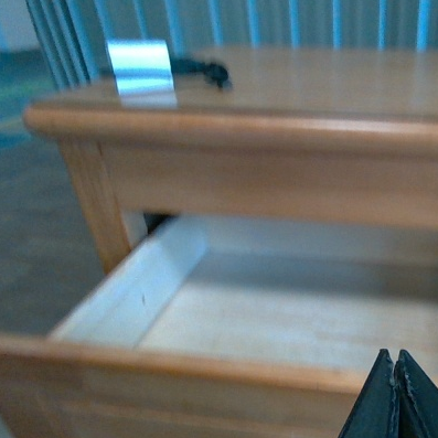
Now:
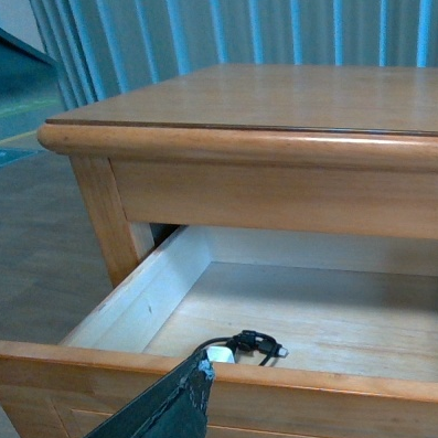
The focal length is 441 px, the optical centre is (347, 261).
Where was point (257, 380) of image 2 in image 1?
[254, 376]
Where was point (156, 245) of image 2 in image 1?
[149, 233]
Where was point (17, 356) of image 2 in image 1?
[2, 350]
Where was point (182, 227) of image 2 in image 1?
[176, 216]
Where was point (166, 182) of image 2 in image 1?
[158, 169]
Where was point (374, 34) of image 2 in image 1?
[373, 18]
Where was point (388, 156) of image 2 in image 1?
[389, 142]
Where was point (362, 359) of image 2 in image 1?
[361, 350]
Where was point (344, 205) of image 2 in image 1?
[343, 193]
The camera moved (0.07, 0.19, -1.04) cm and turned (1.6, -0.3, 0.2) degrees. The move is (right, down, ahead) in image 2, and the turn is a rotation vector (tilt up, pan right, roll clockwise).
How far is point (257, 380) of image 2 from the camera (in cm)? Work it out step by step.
Match in image 1: (254, 376)
Lens distortion: small
Corrected for the turn = (254, 376) rotated by (-1.6, 0.3, -0.2) degrees = (256, 389)
Shift in y = 389 - 380 = 9 px, too small to triangulate
Estimated depth ≈ 24.1 cm
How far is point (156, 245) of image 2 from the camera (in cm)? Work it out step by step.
Match in image 1: (149, 233)
Lens distortion: small
Corrected for the turn = (149, 233) rotated by (-1.6, 0.3, -0.2) degrees = (152, 246)
Shift in x = 152 - 156 = -4 px, too small to triangulate
Estimated depth ≈ 43.9 cm
